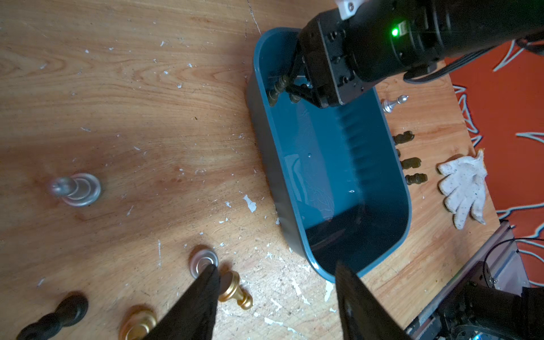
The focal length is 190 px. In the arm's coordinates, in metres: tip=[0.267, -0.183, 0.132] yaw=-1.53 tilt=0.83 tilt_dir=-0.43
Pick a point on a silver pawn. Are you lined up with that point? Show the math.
Silver pawn: pixel (78, 188)
Where the gripper would land if lowered vertically: (225, 243)
Offset right in the image ≈ -0.115 m
Offset up in the image ≈ 0.046 m
Image right, in the arm's axes = (cos(yaw), sin(yaw)) = (cos(-1.53), sin(-1.53)) = (0.041, -0.999)
Image up, in the arm's axes = (-sin(yaw), cos(yaw)) = (0.999, 0.041)
Move = offset right * image right + offset up * image up = -0.115 * (0.041, -0.999) + 0.046 * (0.999, 0.041) = (0.041, 0.117) m
Target = tip + move = (0.267, -0.183) + (0.041, 0.117) = (0.308, -0.066) m
Length of the move = sqrt(0.041^2 + 0.117^2) = 0.124 m
Lined up (within 0.02 m)? 0.124 >= 0.02, so no
